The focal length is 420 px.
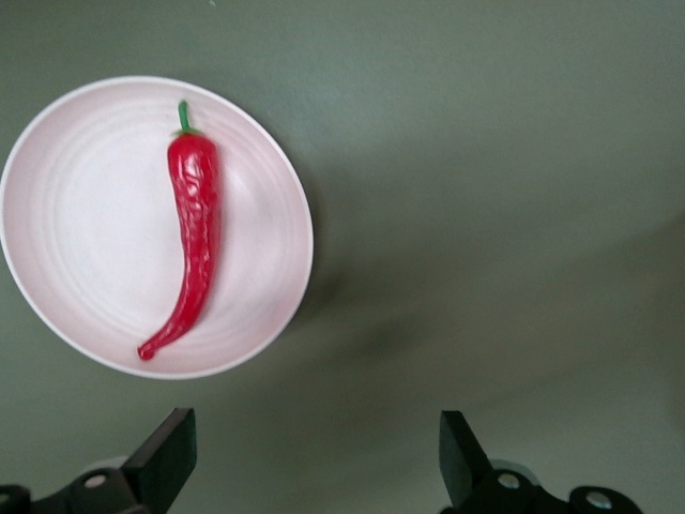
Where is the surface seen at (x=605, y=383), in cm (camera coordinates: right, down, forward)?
(21.5, 10.1, 34.0)

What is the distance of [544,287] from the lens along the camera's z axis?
31.7 cm

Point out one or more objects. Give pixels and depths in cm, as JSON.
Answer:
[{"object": "red chili pepper", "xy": [194, 246], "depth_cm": 26.7}, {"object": "pink plate", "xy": [75, 269], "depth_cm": 28.7}]

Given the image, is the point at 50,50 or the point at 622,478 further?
the point at 622,478

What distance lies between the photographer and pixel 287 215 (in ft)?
0.914

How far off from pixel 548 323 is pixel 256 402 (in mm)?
238

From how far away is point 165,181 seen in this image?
27.8 centimetres

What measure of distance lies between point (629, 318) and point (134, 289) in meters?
0.379

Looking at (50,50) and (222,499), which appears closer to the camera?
(50,50)

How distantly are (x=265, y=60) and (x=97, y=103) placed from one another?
0.350ft

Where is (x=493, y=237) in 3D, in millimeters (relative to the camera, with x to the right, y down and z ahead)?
(109, -18, 305)

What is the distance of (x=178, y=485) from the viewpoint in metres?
0.136

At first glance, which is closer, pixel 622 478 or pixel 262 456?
pixel 262 456

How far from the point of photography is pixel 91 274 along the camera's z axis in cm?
29.0

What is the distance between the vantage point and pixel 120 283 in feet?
0.961

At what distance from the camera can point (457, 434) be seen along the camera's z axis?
0.424 feet

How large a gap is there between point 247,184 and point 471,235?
6.44 inches

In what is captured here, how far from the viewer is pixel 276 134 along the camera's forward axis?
280 millimetres
